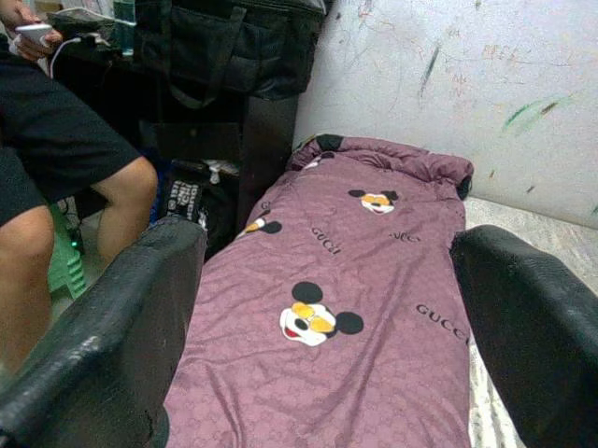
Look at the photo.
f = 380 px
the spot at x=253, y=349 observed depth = 56 centimetres
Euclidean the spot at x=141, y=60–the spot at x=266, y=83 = 35 centimetres
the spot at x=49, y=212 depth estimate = 71 centimetres
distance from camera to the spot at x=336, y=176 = 112 centimetres
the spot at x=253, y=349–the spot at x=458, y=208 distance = 74 centimetres
